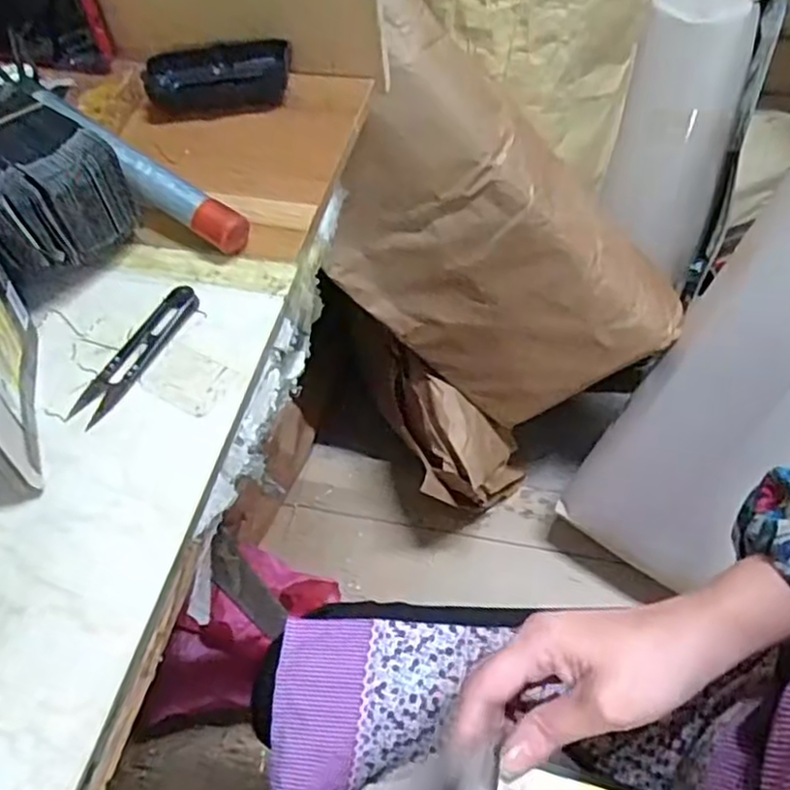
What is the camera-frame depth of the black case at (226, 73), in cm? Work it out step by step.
Edge pixels: (143, 86), (289, 71)
Real span across the view ~ 11.2 cm
Span in pixels = sqrt((289 - 143)**2 + (86 - 71)**2) = 147 px
Focal length ~ 710 px
Distance from the camera = focal length * real span / span in pixels = 710 * 11.2 / 147 = 54.1 cm
